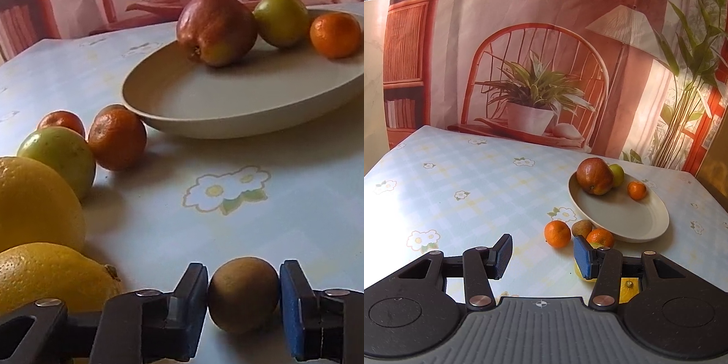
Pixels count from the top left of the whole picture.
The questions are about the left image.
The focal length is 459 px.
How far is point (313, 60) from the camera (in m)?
0.344
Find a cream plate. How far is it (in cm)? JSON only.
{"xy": [265, 120], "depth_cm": 24.6}
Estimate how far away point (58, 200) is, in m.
0.197
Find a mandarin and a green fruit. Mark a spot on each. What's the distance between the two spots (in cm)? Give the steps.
Mandarin: at (335, 35), depth ≈ 32.4 cm
Green fruit: at (281, 19), depth ≈ 35.6 cm
Difference across the image ≈ 4.3 cm
Depth difference = 35.6 − 32.4 = 3.2 cm
Total distance = √(difference across the image² + depth difference²) = √(4.3² + 3.2²) = 5.4 cm
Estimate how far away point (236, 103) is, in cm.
31.0
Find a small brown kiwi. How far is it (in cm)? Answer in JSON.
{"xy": [244, 296], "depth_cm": 13.0}
